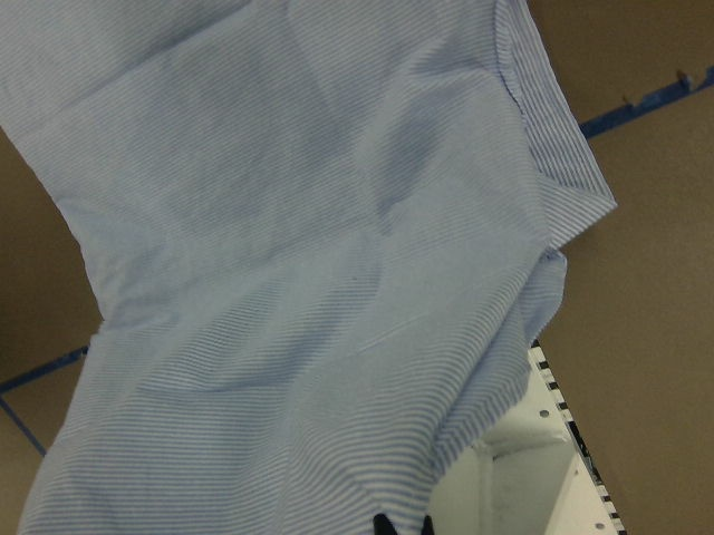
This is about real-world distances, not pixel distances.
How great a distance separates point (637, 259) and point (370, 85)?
20.0 centimetres

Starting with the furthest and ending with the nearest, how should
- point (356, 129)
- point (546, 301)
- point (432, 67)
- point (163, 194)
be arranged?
point (163, 194) > point (356, 129) > point (432, 67) > point (546, 301)

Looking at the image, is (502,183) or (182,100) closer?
(502,183)

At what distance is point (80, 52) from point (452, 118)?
247 mm

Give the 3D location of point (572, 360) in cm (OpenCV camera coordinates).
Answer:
(15.3, 6.8, 36.8)

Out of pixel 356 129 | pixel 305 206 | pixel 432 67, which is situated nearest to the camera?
pixel 432 67

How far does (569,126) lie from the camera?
290 millimetres

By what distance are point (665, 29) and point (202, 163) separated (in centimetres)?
28.5

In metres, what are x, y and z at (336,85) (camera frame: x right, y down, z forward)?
(-0.013, -0.108, 0.309)

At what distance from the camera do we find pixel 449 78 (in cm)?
29.3

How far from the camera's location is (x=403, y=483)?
14.5cm

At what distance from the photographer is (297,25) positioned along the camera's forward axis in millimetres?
296

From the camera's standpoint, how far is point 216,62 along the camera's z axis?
1.034 ft

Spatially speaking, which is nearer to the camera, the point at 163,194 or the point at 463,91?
the point at 463,91

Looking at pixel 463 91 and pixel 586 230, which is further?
pixel 586 230

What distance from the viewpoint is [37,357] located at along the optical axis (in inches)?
19.25

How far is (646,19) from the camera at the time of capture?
27.5 cm

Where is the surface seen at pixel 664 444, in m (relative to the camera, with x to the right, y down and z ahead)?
(0.225, 0.131, 0.378)

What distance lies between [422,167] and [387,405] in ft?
0.584

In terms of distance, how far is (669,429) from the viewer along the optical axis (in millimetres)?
373

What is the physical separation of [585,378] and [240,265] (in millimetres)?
260

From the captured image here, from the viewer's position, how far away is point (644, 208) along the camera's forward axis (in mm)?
314

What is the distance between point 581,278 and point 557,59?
139mm
